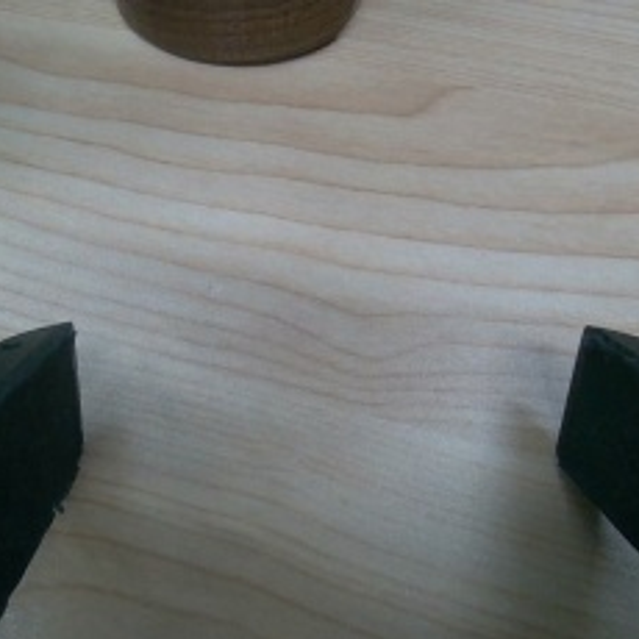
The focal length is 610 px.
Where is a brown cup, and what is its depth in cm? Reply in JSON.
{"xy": [215, 31], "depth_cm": 13.7}
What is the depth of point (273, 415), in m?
0.104
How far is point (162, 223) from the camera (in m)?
0.123
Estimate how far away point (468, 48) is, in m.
0.147
